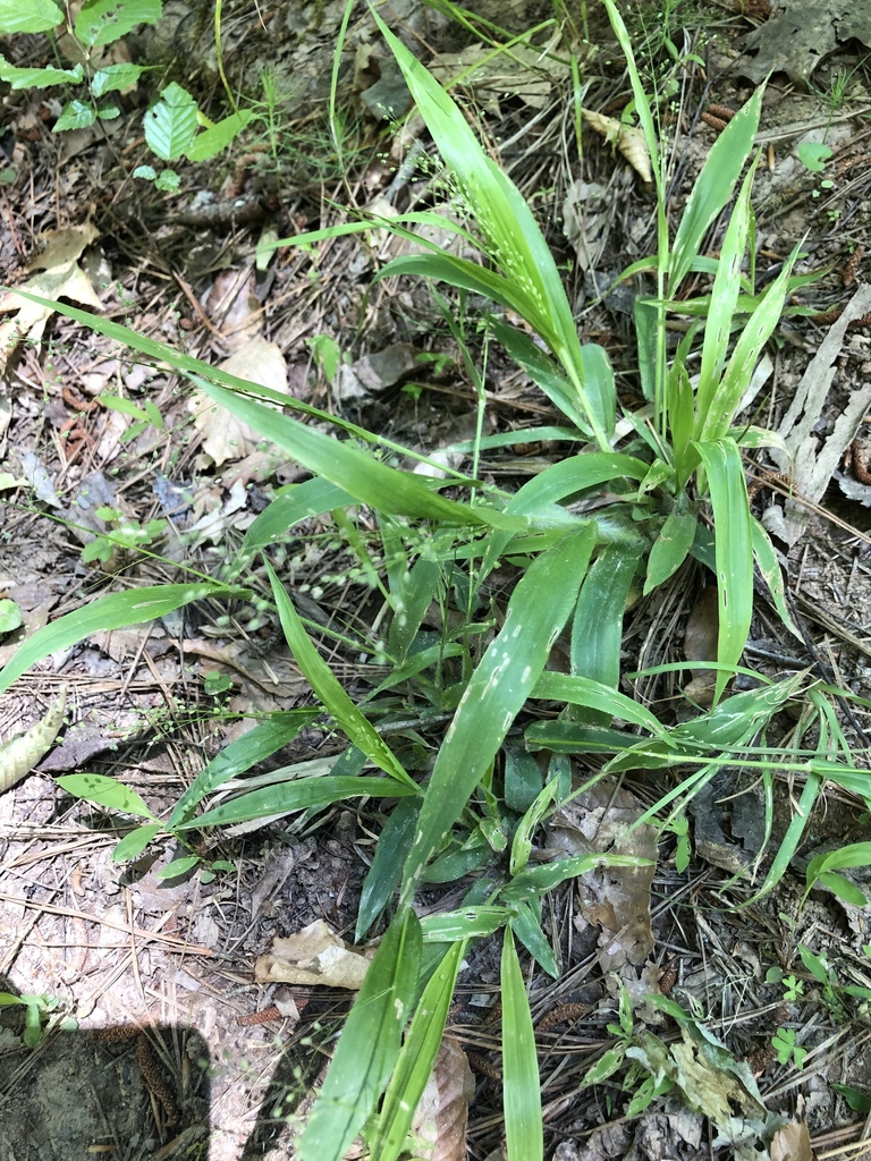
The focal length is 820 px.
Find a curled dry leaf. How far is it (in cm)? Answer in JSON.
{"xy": [227, 424], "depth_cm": 35.4}
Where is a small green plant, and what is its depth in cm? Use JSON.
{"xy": [121, 537], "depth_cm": 31.4}
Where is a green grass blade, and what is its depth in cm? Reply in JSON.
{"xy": [509, 237], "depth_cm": 26.1}
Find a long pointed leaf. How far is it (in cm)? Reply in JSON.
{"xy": [499, 689], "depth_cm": 21.2}
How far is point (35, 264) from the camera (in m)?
0.39
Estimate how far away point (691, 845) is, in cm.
25.9
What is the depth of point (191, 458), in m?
0.36
